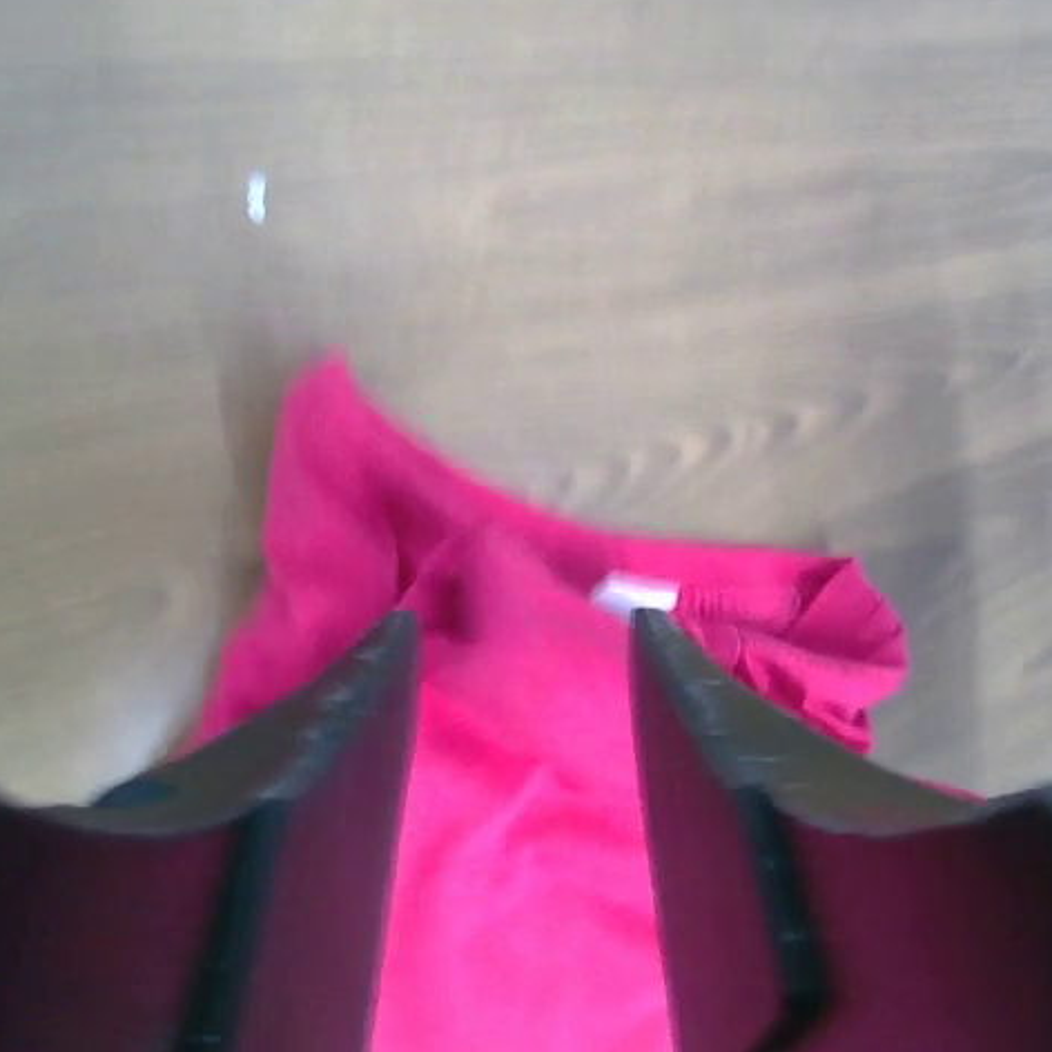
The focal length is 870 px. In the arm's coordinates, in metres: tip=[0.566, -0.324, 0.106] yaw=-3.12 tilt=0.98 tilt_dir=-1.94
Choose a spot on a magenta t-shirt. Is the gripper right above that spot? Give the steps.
Magenta t-shirt: pixel (310, 520)
Going straight down, the gripper lands at: (377, 600)
Gap right in the image ≈ -0.016 m
Gap up in the image ≈ 0.019 m
Image right, in the arm's axes = (cos(yaw), sin(yaw)) = (cos(-3.12), sin(-3.12)) = (-1.000, -0.022)
Image up, in the arm's axes = (-sin(yaw), cos(yaw)) = (0.022, -1.000)
Move = gap right × image right + gap up × image up = -0.016 × (-1.000, -0.022) + 0.019 × (0.022, -1.000) = (0.016, -0.019) m
Target = tip + move = (0.566, -0.324) + (0.016, -0.019) = (0.582, -0.343) m
Length of the move = √(0.016² + (-0.019)²) = 0.025 m
Lined up (within 0.02 m)? 0.025 ≥ 0.02, so no
